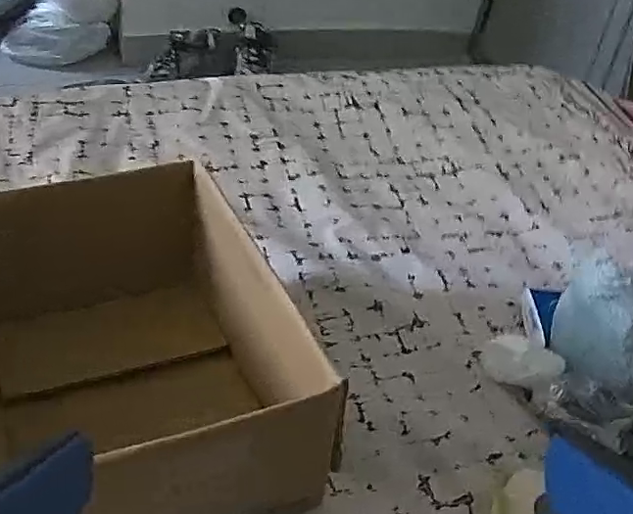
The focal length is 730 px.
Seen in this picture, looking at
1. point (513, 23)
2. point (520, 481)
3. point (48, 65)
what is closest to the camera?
point (520, 481)

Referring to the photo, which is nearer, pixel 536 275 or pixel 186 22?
pixel 536 275

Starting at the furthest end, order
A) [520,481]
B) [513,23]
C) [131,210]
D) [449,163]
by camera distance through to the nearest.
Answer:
[513,23] > [449,163] > [131,210] > [520,481]

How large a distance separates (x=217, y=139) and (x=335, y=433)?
370mm

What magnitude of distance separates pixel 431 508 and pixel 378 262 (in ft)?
0.70

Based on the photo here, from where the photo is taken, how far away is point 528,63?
171.0 cm

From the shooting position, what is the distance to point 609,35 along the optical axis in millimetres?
1423

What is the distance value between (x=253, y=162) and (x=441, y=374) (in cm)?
25.8

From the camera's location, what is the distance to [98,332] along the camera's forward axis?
44.7 cm

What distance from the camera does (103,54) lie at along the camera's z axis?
1619 millimetres

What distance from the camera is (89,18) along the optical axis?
1545 millimetres

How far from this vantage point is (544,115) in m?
0.73

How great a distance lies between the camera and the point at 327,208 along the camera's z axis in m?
0.58

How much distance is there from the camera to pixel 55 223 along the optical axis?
0.42 m

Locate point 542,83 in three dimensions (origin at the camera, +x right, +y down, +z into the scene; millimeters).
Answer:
(256, -197, 789)

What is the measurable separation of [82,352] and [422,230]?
11.27 inches

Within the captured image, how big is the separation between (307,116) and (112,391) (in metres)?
0.36

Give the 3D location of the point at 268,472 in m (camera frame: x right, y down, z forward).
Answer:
(-0.021, 0.097, 0.319)

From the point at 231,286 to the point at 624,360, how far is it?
0.25 metres

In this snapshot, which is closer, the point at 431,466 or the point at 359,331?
the point at 431,466

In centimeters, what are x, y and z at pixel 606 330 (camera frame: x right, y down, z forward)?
(18.2, 4.6, 43.3)

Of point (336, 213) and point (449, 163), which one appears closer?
point (336, 213)

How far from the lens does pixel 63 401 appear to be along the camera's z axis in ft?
1.32
